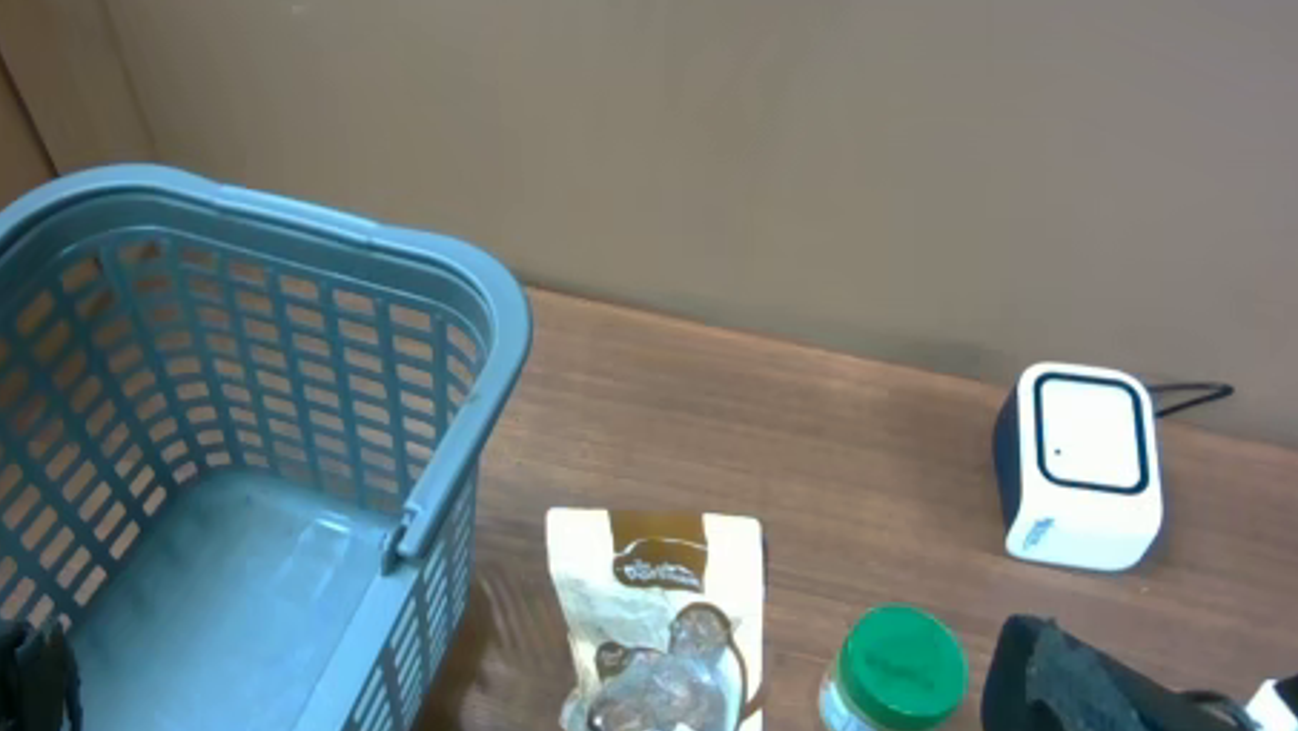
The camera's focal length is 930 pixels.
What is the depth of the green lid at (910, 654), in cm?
53.8
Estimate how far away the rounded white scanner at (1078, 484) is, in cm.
64.8
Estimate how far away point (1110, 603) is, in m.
0.634
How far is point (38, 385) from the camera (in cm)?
53.2
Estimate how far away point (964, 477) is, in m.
0.707
